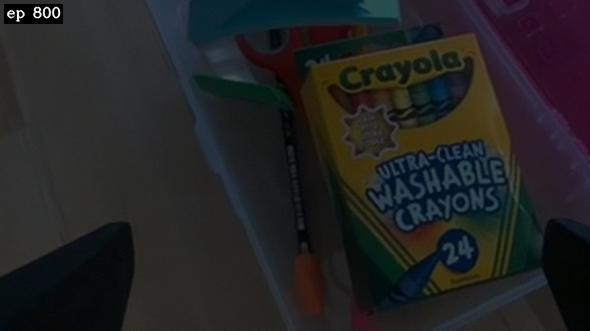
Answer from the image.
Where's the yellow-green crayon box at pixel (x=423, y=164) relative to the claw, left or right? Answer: Right.
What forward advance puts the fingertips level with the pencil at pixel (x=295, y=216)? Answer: About 133 millimetres.
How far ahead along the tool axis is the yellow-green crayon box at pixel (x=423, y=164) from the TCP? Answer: About 102 millimetres.
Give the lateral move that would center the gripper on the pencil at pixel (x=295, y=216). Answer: Left by 9 millimetres.
